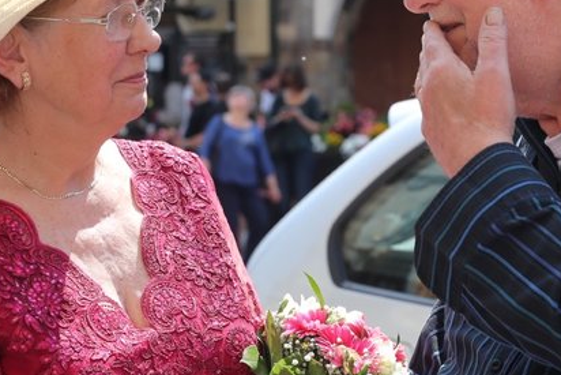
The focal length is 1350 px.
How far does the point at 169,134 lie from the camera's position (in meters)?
14.7

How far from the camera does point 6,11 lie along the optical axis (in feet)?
7.37

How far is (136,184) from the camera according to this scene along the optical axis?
2496 millimetres

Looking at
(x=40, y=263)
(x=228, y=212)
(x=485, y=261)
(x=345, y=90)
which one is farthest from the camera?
(x=345, y=90)

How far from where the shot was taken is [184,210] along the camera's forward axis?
2.50 m

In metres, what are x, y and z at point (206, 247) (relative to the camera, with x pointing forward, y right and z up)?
(2.46, -0.13, -0.11)

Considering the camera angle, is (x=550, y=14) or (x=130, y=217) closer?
(x=550, y=14)

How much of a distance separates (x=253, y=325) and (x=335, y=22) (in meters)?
17.2

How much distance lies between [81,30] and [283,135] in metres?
10.8

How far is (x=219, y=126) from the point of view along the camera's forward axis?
471 inches

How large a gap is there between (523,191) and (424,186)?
2.21m

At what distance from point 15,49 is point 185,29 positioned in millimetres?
18086

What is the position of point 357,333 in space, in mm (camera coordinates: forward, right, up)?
(2294, 131, -247)

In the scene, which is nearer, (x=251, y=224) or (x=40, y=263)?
(x=40, y=263)

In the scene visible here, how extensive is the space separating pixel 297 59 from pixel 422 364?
1705 cm

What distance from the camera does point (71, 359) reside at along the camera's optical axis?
6.94ft

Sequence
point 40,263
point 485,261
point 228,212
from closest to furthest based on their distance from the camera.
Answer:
point 485,261
point 40,263
point 228,212

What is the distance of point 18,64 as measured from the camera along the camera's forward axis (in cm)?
234

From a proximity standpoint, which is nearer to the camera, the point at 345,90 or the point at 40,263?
the point at 40,263

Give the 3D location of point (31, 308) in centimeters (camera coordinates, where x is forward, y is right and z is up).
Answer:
(212, -39, -19)

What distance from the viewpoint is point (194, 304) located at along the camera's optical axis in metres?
2.32

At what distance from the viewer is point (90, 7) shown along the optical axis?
2.31 metres

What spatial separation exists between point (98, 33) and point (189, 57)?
13238mm
